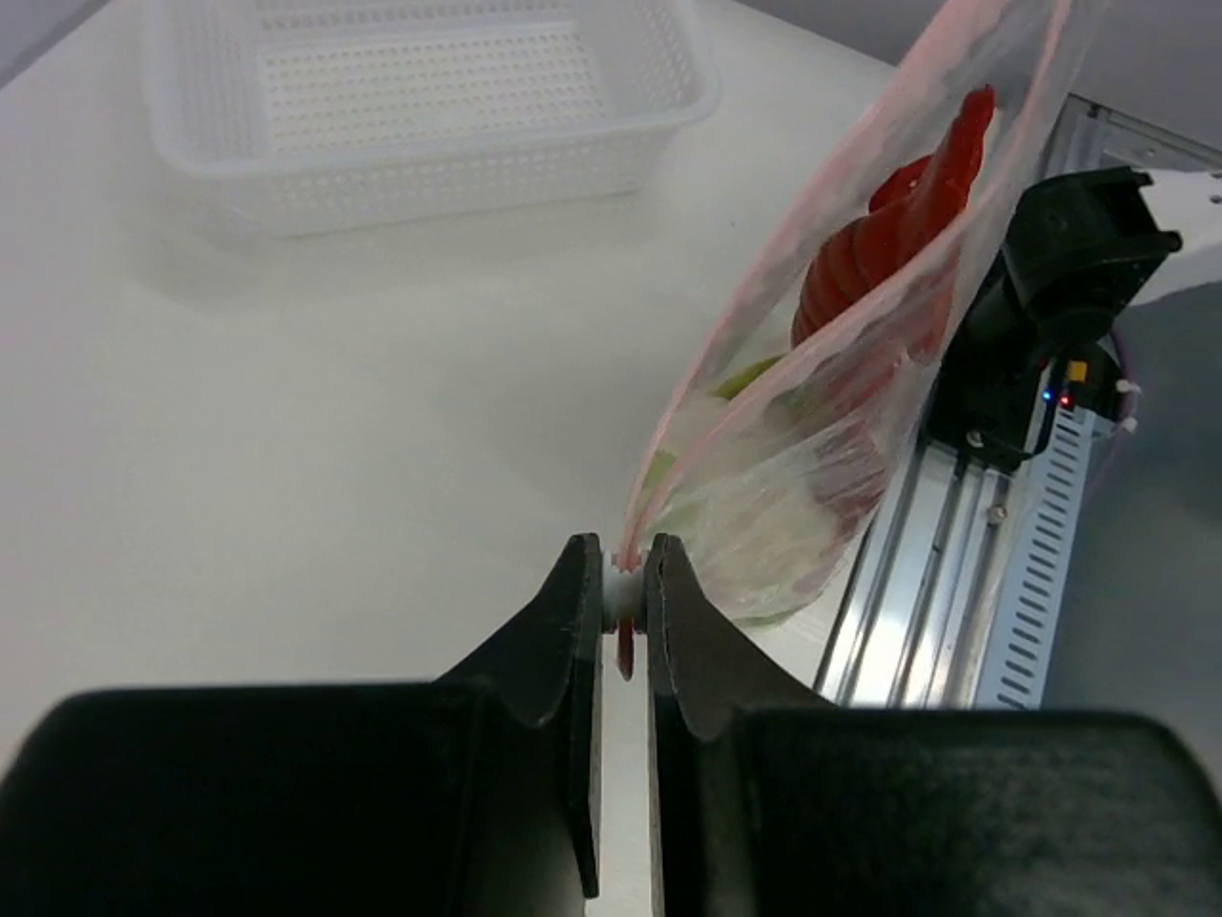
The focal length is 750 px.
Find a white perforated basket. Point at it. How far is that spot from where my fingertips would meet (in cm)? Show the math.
Where the fingertips would meet: at (625, 556), depth ≈ 14.9 cm
White perforated basket: at (319, 113), depth ≈ 56.5 cm
Ahead = object depth − fingertip depth = 56.5 − 14.9 = 41.6 cm
Right of the fingertips ≈ -23.1 cm
Down from the fingertips ≈ -28.4 cm
Straight-line distance = √(ahead² + right² + down²) = √(41.6² + (-23.1)² + (-28.4)²) = 55.4 cm
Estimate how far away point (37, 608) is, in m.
0.41
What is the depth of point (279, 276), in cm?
51.0
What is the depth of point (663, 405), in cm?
50.3
